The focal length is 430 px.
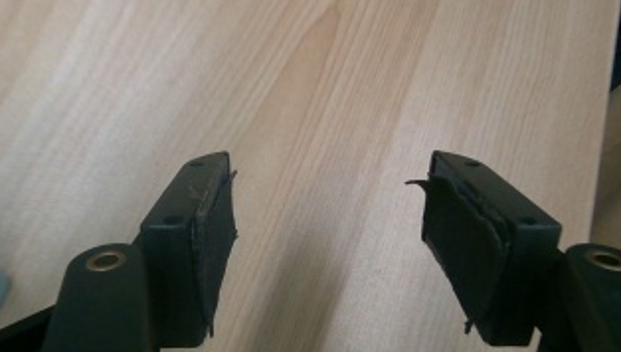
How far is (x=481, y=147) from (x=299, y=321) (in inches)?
3.73

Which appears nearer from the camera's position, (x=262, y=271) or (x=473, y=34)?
(x=262, y=271)

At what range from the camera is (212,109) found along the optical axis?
15.0 cm

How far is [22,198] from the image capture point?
0.423 ft

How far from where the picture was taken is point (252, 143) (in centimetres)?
14.9

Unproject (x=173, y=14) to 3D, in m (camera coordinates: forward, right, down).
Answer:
(0.160, -0.051, -0.060)

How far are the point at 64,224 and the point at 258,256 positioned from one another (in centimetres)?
6.0

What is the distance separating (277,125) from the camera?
153mm

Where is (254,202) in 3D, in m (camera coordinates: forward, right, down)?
(0.142, -0.019, 0.009)

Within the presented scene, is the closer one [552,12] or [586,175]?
[586,175]

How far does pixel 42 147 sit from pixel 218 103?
5.8cm

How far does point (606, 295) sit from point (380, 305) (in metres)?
0.082

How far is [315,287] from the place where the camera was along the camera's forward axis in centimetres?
13.6

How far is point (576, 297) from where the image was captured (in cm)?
6.7

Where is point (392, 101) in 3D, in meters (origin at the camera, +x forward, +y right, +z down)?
(0.165, 0.031, -0.028)

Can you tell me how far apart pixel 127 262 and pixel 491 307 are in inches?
2.61

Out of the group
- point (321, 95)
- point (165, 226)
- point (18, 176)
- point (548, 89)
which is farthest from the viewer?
point (548, 89)

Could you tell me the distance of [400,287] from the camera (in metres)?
0.142

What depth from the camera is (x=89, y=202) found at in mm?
132

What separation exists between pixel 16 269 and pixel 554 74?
0.692ft

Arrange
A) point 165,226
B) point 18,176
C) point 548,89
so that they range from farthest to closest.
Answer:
point 548,89
point 18,176
point 165,226

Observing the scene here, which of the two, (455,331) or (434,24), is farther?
(434,24)

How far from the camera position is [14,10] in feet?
0.490
